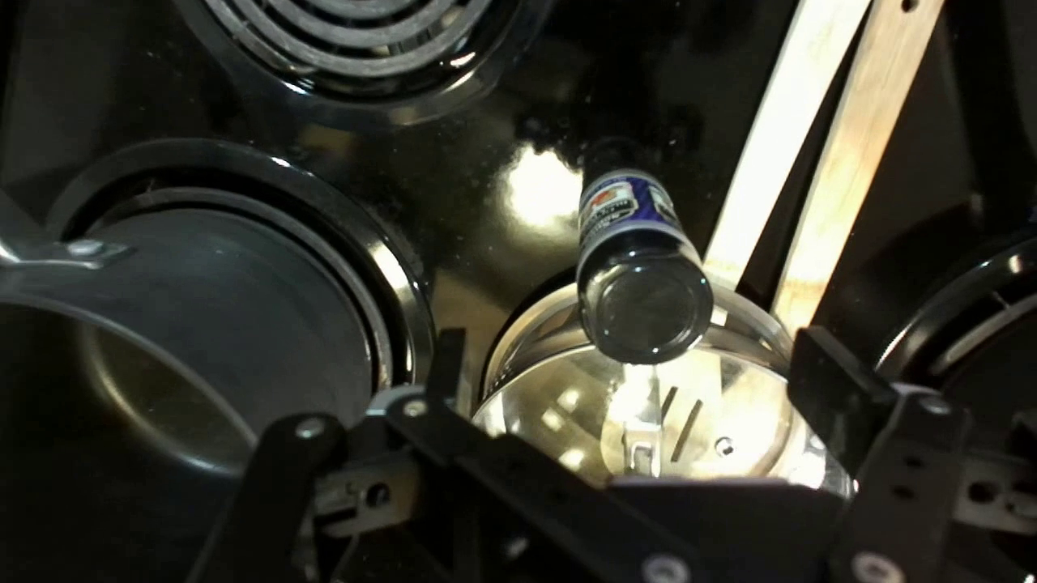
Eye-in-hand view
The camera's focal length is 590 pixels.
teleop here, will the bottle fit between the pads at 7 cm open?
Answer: Yes
